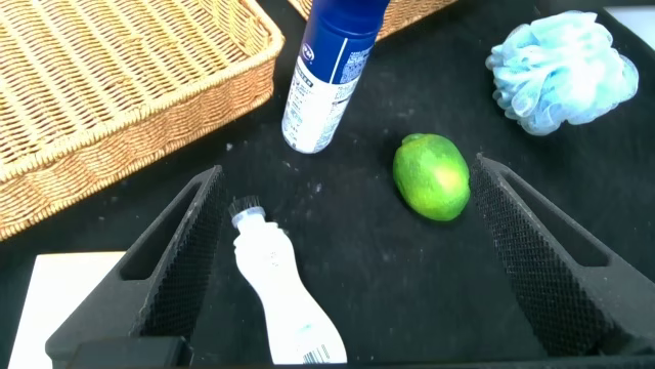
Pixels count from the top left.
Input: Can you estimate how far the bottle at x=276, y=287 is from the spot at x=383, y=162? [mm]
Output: 170
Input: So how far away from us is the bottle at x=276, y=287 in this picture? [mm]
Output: 232
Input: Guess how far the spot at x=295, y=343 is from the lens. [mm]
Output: 217
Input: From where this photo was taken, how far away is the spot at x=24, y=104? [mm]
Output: 269
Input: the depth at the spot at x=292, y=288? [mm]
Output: 234
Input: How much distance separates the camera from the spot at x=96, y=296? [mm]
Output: 70
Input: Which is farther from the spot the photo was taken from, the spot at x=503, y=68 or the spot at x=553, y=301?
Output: spot at x=503, y=68
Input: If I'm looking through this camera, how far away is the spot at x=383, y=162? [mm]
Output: 337
